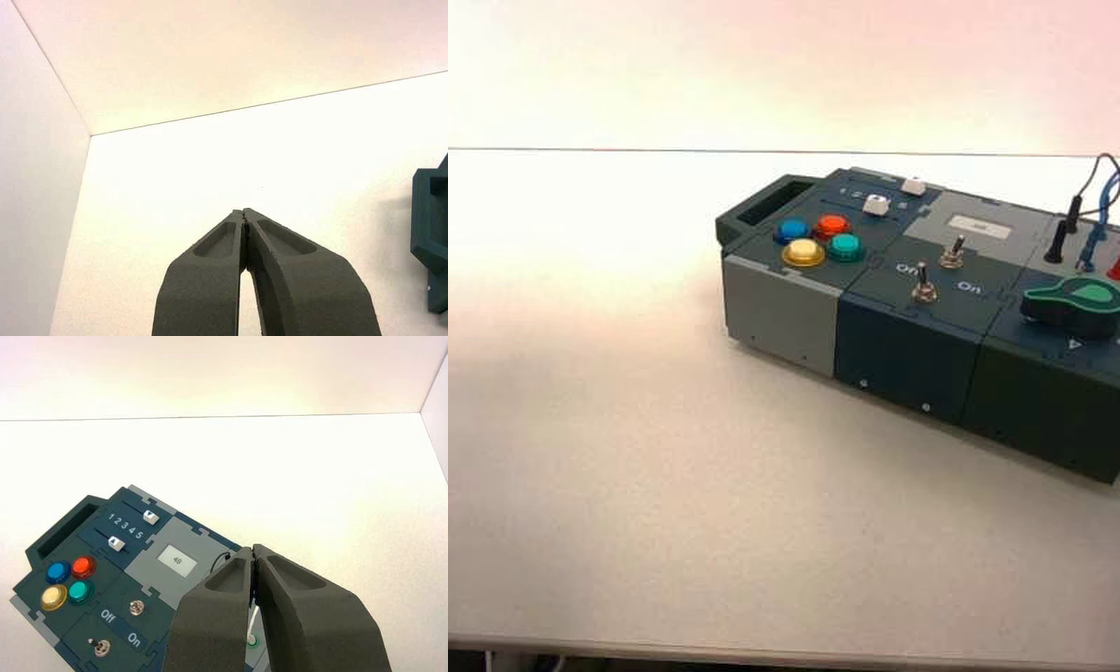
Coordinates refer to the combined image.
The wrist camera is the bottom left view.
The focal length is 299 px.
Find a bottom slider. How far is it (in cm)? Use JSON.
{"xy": [117, 544], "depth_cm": 39.2}
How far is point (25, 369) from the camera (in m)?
0.634
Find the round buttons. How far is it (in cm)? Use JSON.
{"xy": [83, 567], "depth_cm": 38.1}
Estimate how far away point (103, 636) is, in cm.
33.6
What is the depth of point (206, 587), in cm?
8.8
